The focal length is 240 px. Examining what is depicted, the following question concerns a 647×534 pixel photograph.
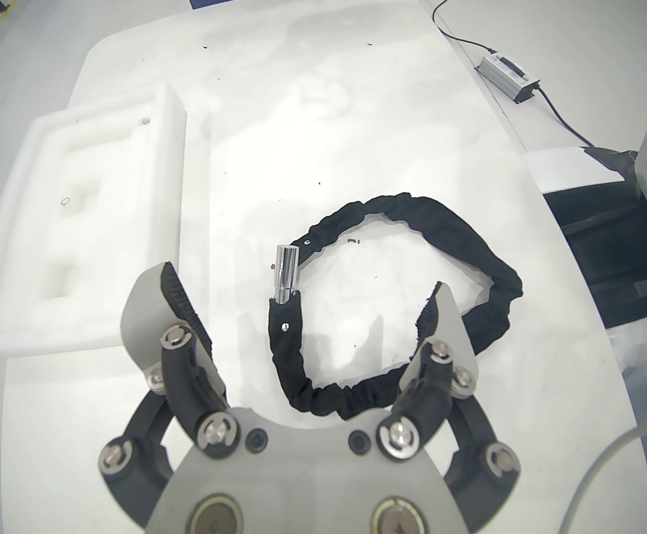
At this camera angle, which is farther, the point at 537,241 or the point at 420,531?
the point at 537,241

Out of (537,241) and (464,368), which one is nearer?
(464,368)

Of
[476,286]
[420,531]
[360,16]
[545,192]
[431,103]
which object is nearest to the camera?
[420,531]

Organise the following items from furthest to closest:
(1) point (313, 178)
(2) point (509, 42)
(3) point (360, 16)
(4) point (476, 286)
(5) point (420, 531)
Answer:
1. (2) point (509, 42)
2. (3) point (360, 16)
3. (1) point (313, 178)
4. (4) point (476, 286)
5. (5) point (420, 531)

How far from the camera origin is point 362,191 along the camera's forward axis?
10.05 inches

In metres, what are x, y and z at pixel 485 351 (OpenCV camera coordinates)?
(0.146, 0.067, 0.194)

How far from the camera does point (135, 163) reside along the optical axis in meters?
0.25

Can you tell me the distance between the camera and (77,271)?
21.6 centimetres

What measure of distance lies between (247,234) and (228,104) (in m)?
0.20

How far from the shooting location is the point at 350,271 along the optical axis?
0.746ft

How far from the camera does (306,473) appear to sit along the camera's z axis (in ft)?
0.17

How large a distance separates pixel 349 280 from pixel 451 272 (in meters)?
0.09

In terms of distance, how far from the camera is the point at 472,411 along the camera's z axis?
76mm

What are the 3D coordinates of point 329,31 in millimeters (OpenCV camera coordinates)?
(31, -369, 351)

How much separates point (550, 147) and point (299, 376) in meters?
1.45

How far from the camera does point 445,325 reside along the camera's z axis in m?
0.10

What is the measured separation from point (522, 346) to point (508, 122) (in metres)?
1.31

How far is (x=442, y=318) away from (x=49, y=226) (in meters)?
0.36

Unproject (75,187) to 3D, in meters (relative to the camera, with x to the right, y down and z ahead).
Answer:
(-0.260, -0.092, 0.252)

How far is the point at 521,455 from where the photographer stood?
6.51 inches

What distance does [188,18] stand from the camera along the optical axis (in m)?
0.40

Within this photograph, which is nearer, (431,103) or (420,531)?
(420,531)

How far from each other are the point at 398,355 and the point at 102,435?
0.26 m
